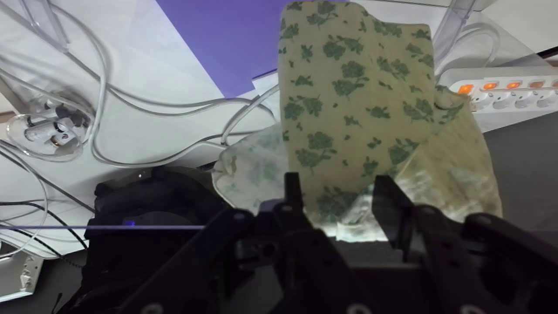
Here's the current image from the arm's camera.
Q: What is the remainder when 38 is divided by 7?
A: The remainder is 3.
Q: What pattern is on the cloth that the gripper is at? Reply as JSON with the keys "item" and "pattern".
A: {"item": "cloth", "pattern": "green floral"}
Q: Distance between point column 38, row 182 and the purple sheet seen at column 230, row 39 please
Round it.
A: My estimate is 61 centimetres.
Q: Tell me how far into the scene the purple sheet seen at column 230, row 39 sits, measured from the camera. Round it.
A: Somewhere near 53 centimetres.
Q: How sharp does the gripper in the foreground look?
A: Blurry and out of focus.
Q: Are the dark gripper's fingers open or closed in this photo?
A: The gripper's fingers are open, with a gap between them.
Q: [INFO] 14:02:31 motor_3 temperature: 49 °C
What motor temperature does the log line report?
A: The log line reports a motor temperature of 49 °C.
